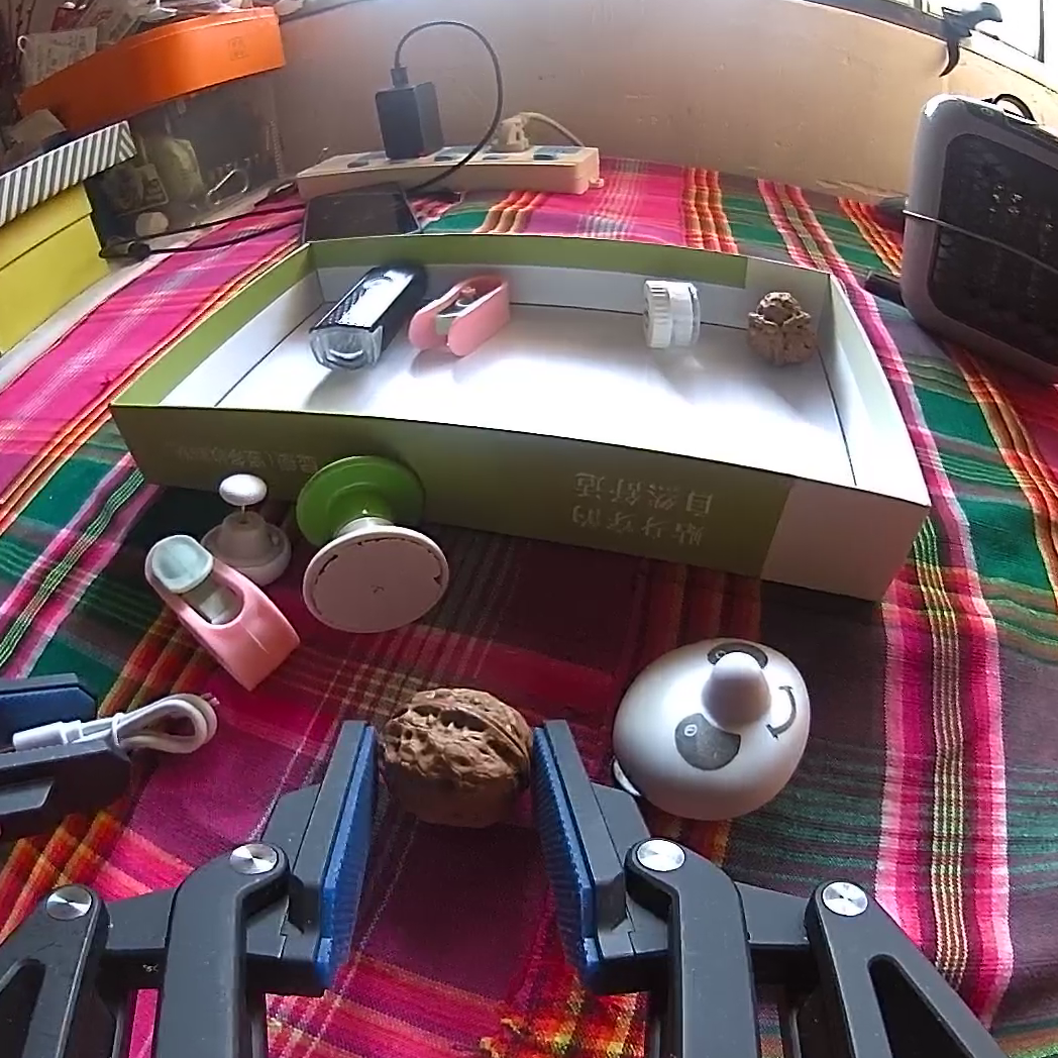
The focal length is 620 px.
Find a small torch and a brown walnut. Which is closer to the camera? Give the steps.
Small torch: pixel (364, 316), depth ≈ 22.1 cm
Brown walnut: pixel (455, 752), depth ≈ 10.6 cm
Depths: 10.6 < 22.1
Closer to the camera: brown walnut
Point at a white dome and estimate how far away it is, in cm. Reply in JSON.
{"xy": [711, 730], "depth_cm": 10.5}
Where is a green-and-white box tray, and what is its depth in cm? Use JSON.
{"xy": [534, 503], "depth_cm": 15.3}
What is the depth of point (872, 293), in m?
0.26
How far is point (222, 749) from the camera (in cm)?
13.7
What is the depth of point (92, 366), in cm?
29.7
